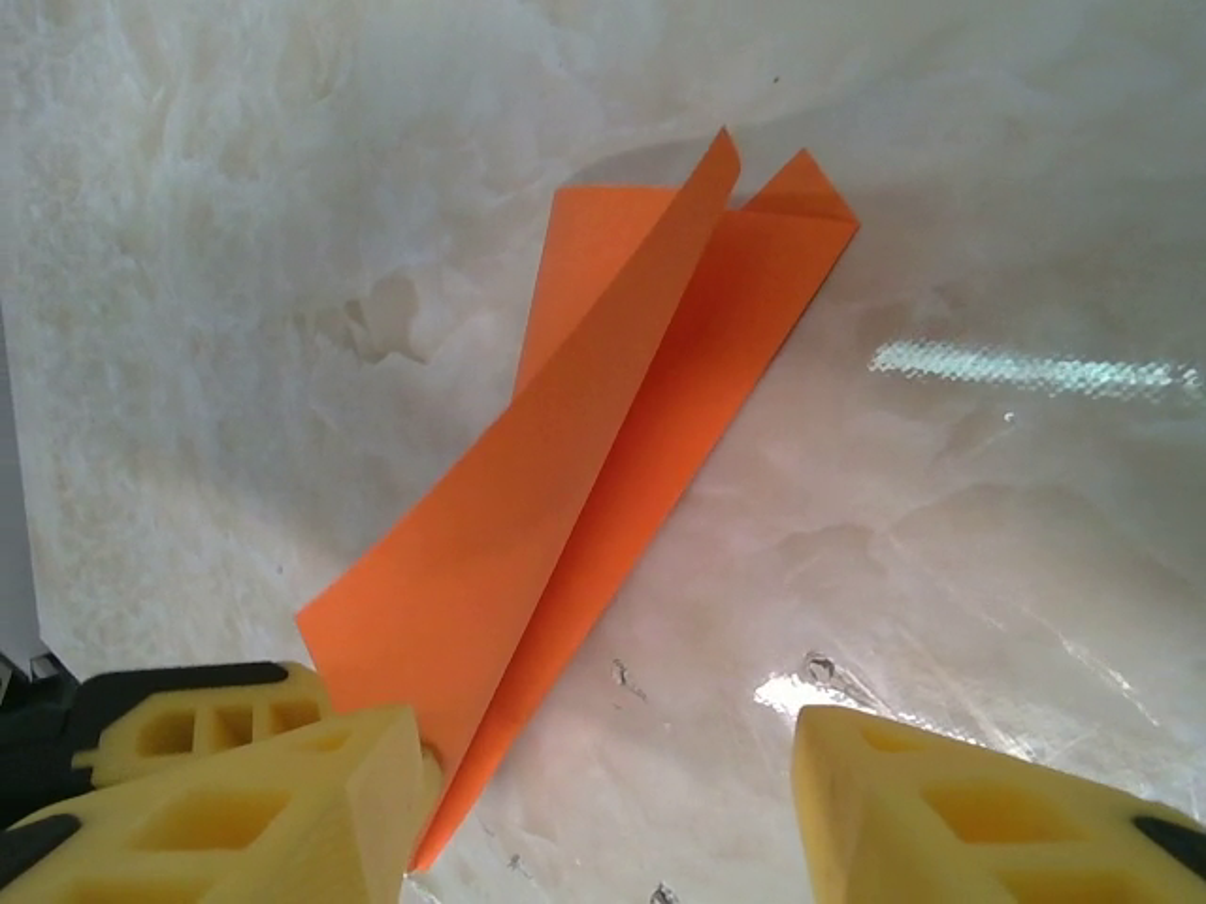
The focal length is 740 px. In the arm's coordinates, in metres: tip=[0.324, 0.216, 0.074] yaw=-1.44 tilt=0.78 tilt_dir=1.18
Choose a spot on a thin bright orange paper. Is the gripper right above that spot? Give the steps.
Thin bright orange paper: pixel (671, 292)
Spot straight below the gripper: (826, 619)
Offset right in the image: about -0.014 m
Offset up in the image: about 0.059 m
Image right, in the arm's axes = (cos(yaw), sin(yaw)) = (cos(-1.44), sin(-1.44)) = (0.130, -0.991)
Image up, in the arm's axes = (-sin(yaw), cos(yaw)) = (0.991, 0.130)
Move = offset right * image right + offset up * image up = -0.014 * (0.130, -0.991) + 0.059 * (0.991, 0.130) = (0.057, 0.022) m
New position = tip + move = (0.324, 0.216) + (0.057, 0.022) = (0.381, 0.238) m
Length of the move = sqrt(0.057^2 + 0.022^2) = 0.061 m
Lined up (within 0.02 m)? 0.061 >= 0.02, so no
